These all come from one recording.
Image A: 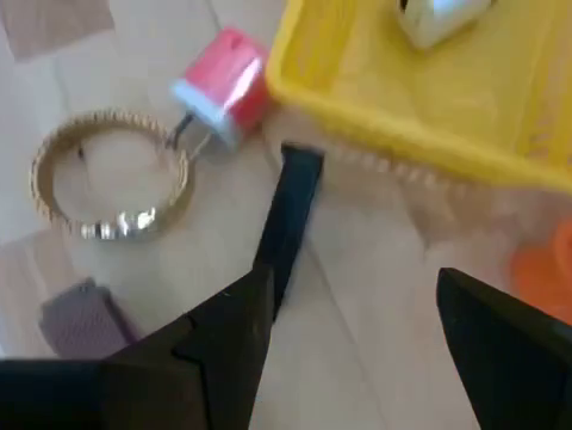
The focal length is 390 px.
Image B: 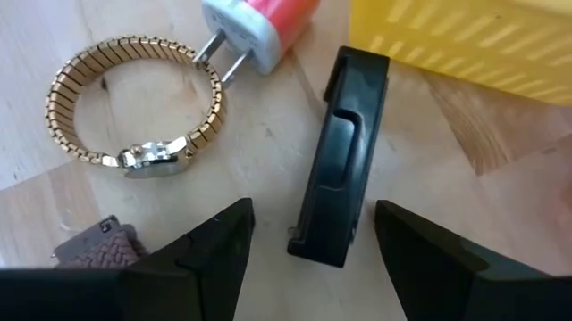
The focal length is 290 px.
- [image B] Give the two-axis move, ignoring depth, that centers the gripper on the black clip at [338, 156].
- right 0.4 centimeters, then up 2.9 centimeters
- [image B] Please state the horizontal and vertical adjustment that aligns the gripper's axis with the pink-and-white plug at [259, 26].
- left 1.9 centimeters, then up 6.4 centimeters
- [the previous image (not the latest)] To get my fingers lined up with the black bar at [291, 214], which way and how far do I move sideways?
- left 2.1 centimeters
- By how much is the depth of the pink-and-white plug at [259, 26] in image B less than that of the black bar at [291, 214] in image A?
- 4.8 centimeters
